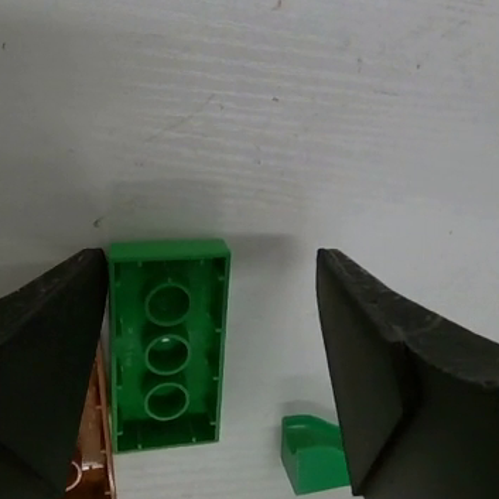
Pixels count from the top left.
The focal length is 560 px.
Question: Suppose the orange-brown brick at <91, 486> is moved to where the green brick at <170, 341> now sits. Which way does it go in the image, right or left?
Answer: right

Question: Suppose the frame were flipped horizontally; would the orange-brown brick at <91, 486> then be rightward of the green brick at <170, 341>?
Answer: yes

